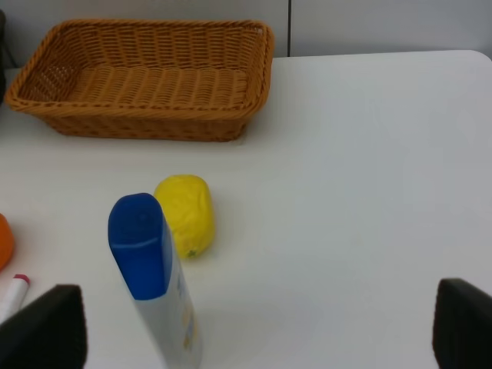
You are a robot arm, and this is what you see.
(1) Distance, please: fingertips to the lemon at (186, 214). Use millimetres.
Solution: about 299 millimetres
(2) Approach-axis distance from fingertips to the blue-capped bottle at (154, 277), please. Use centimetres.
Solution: about 12.5 centimetres
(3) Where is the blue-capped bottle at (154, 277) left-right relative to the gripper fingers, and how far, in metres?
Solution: left: 0.055 metres
